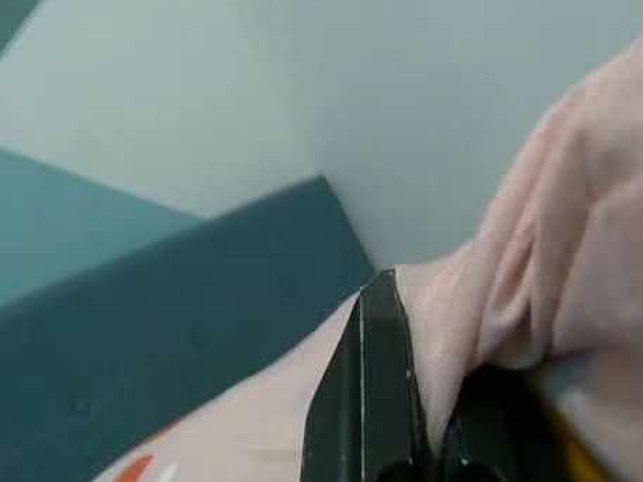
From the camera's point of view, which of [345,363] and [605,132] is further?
[345,363]

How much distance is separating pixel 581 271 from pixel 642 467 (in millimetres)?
26

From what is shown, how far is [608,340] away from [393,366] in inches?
1.08

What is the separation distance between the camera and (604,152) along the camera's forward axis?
0.060 m

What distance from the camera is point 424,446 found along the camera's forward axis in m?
0.072

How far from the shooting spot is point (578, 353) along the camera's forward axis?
7.1 centimetres

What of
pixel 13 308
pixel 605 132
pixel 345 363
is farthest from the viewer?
pixel 13 308

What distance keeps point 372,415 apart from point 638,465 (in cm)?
3.3

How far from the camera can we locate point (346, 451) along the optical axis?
0.230 feet

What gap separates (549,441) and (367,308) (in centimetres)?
3.2

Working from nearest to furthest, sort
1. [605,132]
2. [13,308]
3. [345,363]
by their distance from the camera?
[605,132], [345,363], [13,308]

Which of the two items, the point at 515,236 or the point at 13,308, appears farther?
the point at 13,308

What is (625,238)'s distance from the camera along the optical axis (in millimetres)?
60

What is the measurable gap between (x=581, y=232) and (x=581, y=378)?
0.021 meters

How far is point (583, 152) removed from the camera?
0.201ft

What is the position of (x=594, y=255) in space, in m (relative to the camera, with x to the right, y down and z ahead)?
(0.031, 0.002, 0.063)

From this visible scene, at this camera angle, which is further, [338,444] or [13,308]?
[13,308]

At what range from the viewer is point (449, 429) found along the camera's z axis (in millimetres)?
72

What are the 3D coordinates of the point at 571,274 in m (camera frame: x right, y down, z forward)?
(0.030, 0.004, 0.066)

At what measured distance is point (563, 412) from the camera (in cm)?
7.4

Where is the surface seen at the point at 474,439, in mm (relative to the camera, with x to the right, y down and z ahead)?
(19, 25, 70)

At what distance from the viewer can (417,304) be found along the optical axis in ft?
0.278
